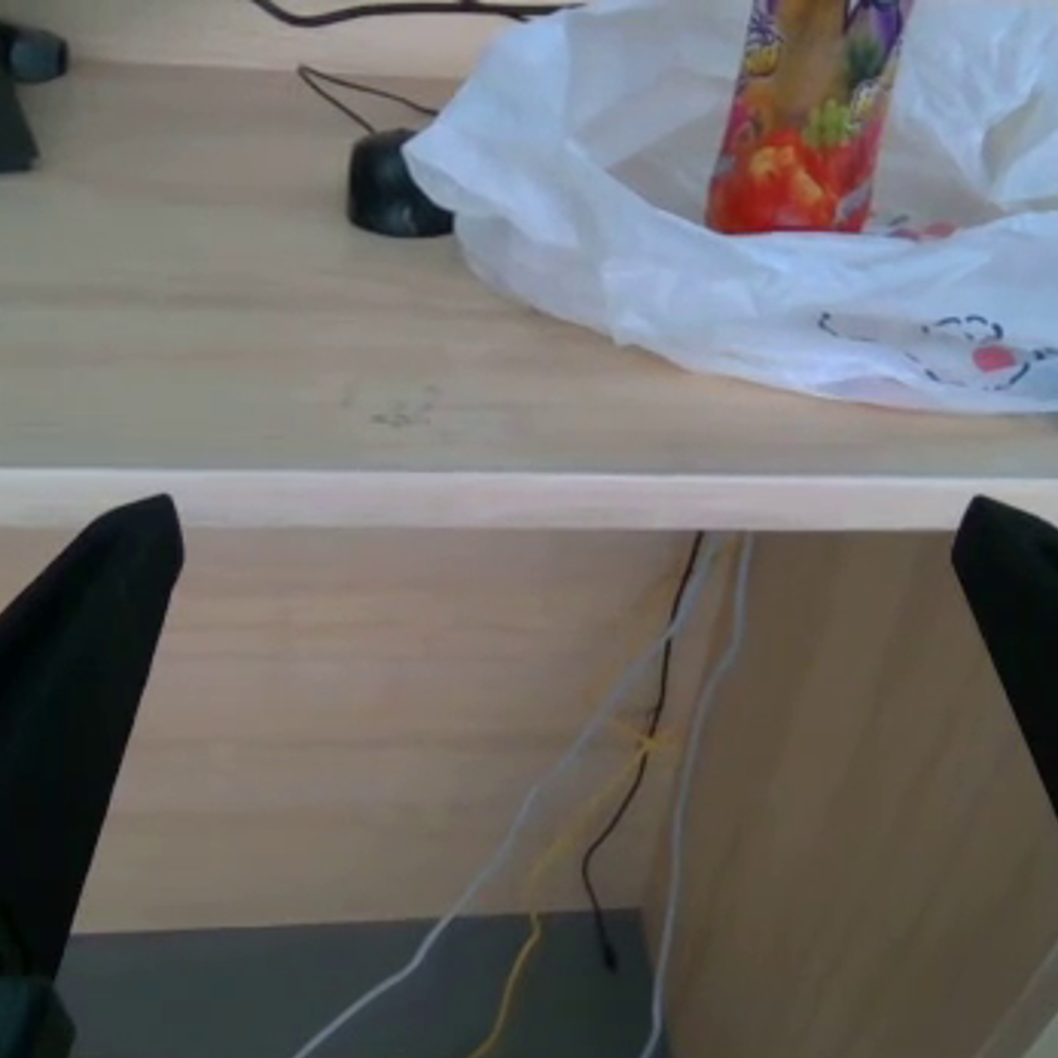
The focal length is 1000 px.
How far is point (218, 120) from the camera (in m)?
0.519
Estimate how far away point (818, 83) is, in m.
0.365
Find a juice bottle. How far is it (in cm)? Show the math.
Location: (824, 44)
Edge pixels: (735, 99), (881, 130)
Apparent size = √((881 - 735)² + (130 - 99)²) = 149 px
Actual size ≈ 5.6 cm
Depth = focal length × actual size / apparent size = 1000 × 5.6 / 149 = 37.6 cm
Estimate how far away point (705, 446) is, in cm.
29.9
